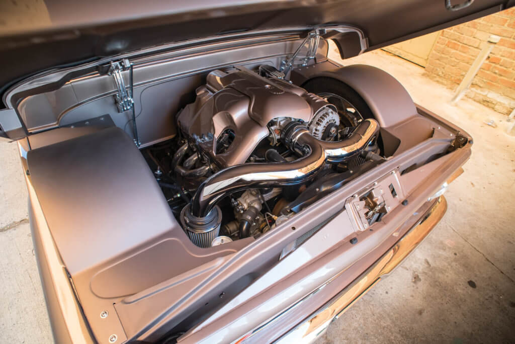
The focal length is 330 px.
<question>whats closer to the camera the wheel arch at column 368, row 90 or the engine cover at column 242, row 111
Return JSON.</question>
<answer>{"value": "engine cover"}</answer>
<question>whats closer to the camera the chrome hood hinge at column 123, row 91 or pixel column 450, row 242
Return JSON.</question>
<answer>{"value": "chrome hood hinge at column 123, row 91"}</answer>
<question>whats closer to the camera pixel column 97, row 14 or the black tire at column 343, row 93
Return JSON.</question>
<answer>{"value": "pixel column 97, row 14"}</answer>
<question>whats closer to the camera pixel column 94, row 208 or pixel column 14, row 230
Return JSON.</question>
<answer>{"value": "pixel column 94, row 208"}</answer>
